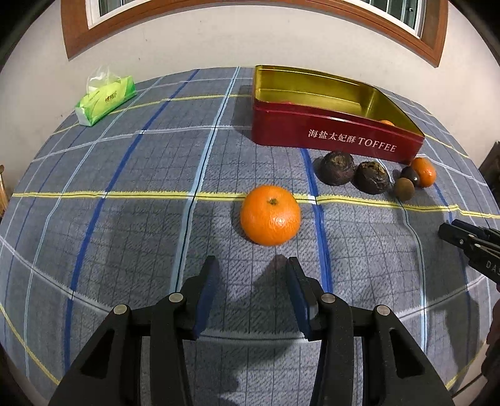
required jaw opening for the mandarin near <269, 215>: 3.9 centimetres.
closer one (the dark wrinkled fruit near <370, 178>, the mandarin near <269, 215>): The mandarin.
